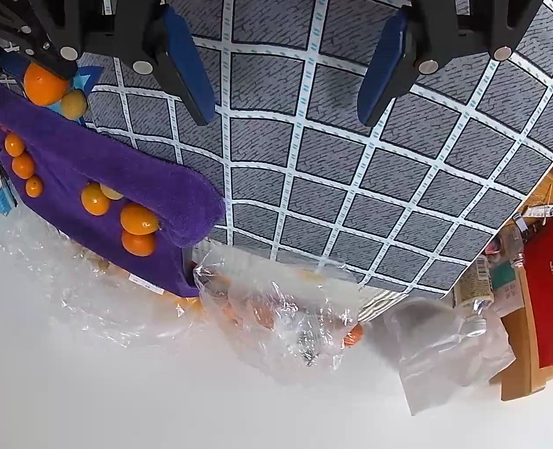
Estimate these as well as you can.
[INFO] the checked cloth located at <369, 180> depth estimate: 6.3in
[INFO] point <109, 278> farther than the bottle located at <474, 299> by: 4.9in
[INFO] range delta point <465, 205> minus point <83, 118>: -1.0in
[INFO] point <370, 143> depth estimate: 5.5in
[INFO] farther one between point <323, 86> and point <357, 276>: point <357, 276>
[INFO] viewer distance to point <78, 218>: 12.8in
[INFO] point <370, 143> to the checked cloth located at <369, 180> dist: 1.1in
